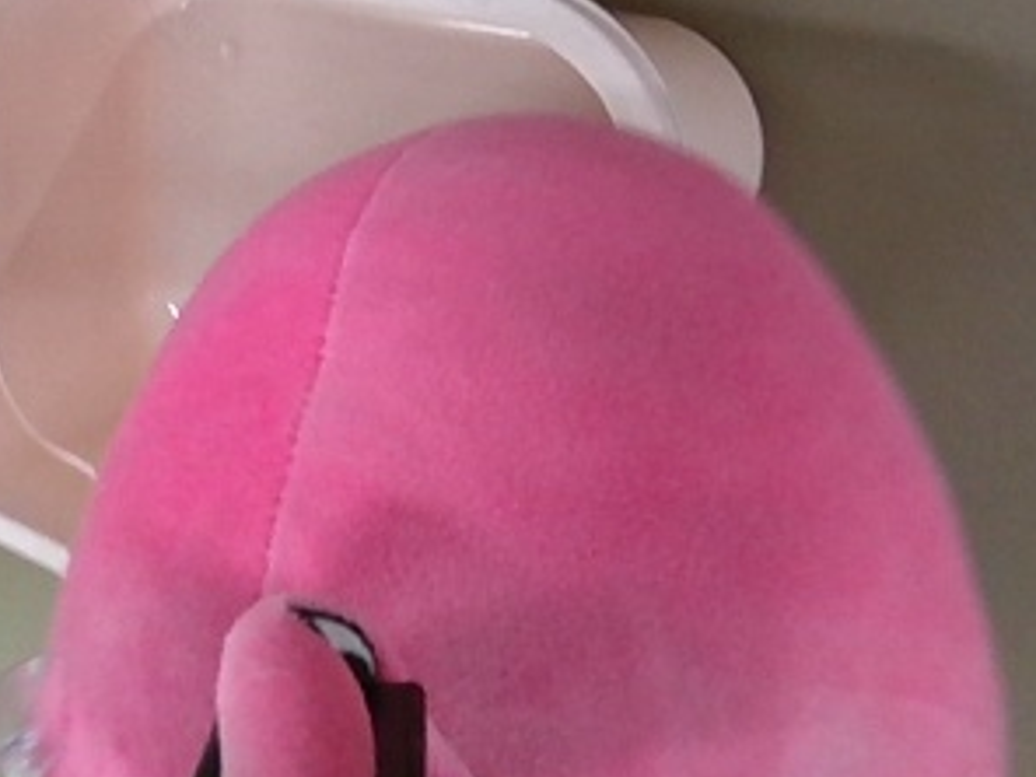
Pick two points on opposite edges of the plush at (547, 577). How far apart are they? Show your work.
Real span ≈ 13.5 cm
Edges: (46, 665), (953, 507)
Span in pixels = √((953 - 46)² + (665 - 507)²) = 921 px
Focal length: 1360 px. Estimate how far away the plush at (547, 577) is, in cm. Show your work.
Depth = focal length × real span / span in pixels = 1360 × 13.5 / 921 = 19.9 cm
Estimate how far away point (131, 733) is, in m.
0.168
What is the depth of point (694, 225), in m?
0.210
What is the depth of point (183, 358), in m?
0.208
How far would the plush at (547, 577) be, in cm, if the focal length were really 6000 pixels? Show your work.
Depth = focal length × real span / span in pixels = 6000 × 13.5 / 921 = 87.9 cm
